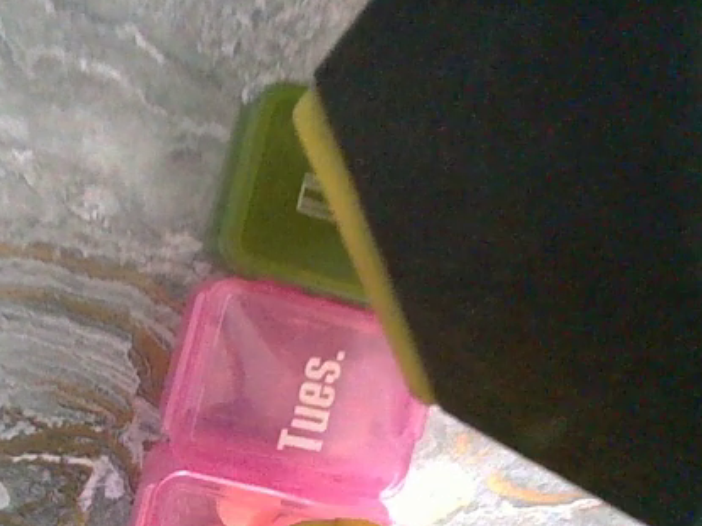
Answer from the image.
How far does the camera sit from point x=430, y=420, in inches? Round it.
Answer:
Roughly 5 inches.
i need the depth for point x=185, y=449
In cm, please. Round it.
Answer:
It's 9 centimetres away.
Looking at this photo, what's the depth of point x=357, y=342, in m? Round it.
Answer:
0.10 metres from the camera.
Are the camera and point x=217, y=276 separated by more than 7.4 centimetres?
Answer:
yes
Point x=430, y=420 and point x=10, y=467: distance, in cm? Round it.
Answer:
I'd say 8 centimetres.
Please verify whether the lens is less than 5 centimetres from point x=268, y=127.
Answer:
no
